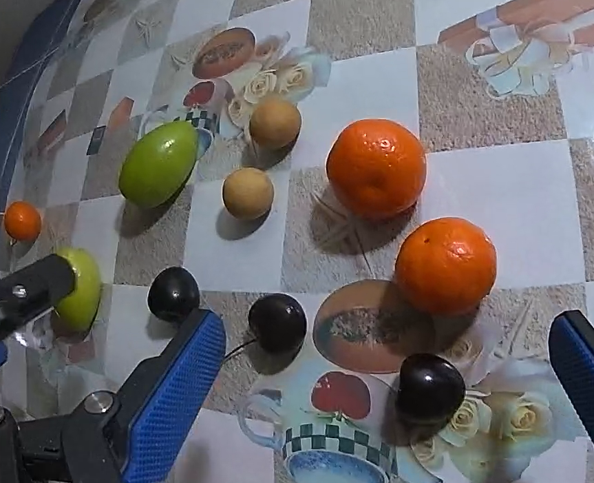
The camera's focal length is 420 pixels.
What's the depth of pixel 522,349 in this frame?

14.1 cm

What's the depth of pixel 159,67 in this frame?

29.8 cm

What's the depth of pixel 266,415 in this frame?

18.6 cm

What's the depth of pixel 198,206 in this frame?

23.9 cm

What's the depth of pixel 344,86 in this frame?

20.7 cm

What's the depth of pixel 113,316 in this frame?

25.6 cm

